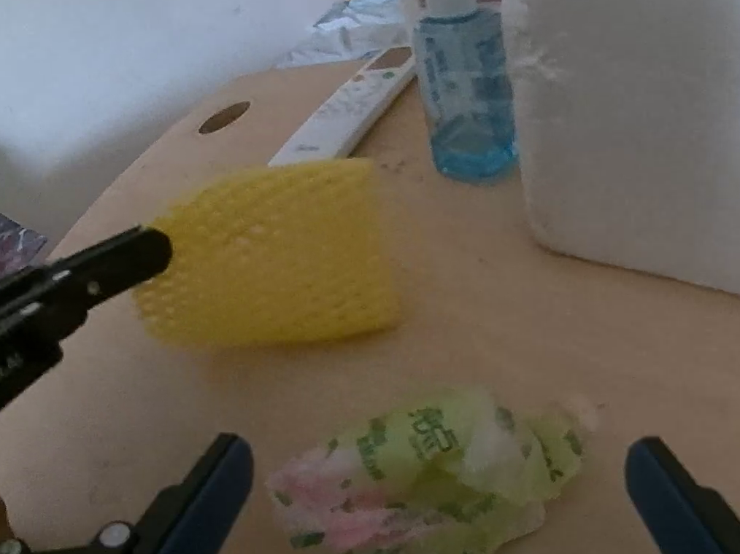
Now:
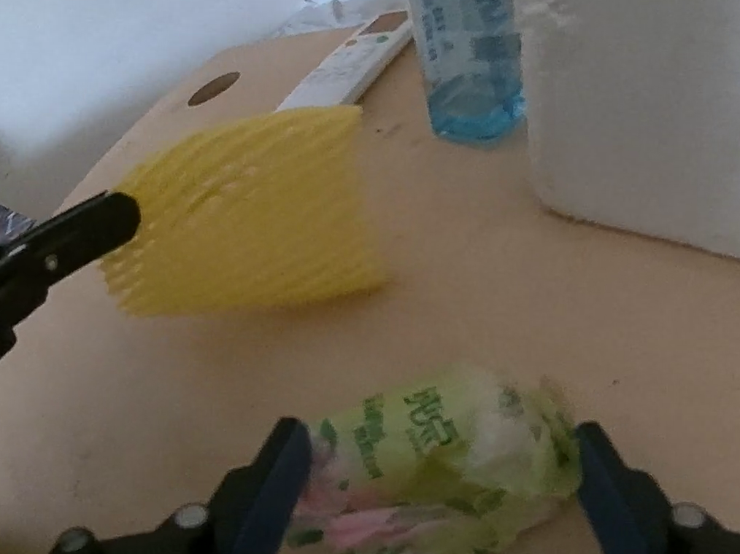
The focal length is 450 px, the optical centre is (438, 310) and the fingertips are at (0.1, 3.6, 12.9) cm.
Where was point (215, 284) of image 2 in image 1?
[237, 310]
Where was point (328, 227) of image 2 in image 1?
[341, 260]
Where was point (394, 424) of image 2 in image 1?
[397, 433]
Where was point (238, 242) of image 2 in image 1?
[263, 276]
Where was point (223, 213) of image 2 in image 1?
[250, 250]
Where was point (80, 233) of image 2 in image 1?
[118, 263]
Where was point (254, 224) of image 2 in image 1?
[273, 256]
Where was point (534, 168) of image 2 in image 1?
[529, 208]
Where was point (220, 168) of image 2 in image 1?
[249, 211]
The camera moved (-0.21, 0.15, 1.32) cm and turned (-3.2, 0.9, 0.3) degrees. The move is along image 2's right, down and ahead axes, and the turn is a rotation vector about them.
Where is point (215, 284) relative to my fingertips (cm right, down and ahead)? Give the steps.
Match in image 1: (237, 310)
Lens distortion: large, but it mostly cancels out here
Corrected for the turn = (237, 310) rotated by (3.2, -0.9, -0.3) degrees = (228, 286)
Shift in x = 228 − 215 = 13 px
Pixels from centre = 228 − 438 = -210 px
Depth = (focal length × move right − pixels from centre × move ahead) / shift = (450 × (-0.21) − (-210) × 1.32) / 13 = (-94.5 − (-277.2)) / 13 = 182.7 / 13 = 14.1 cm
Right of the camera ≈ -7.7 cm
Down from the camera ≈ -0.9 cm
Offset = (right, down, depth) − fingertips = (-7.7, -0.9, 14.1) − (0.1, 3.6, 12.9) = (-7.8, -4.5, 1.2) cm
Would the fingertips close on that exact spot? no
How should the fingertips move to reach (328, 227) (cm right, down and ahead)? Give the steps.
Match in image 1: (341, 260)
Lens distortion: small
Corrected for the turn = (341, 260) rotated by (3.2, -0.9, -0.3) degrees = (332, 235)
Shift in y = 235 − 227 = 8 px, too small to triangulate
Depth ≈ 14.6 cm
Right of the camera ≈ -3.7 cm
Down from the camera ≈ -2.8 cm
Offset = (right, down, depth) − fingertips = (-3.7, -2.8, 14.6) − (0.1, 3.6, 12.9) = (-3.8, -6.4, 1.7) cm
Would the fingertips close on that exact spot? no
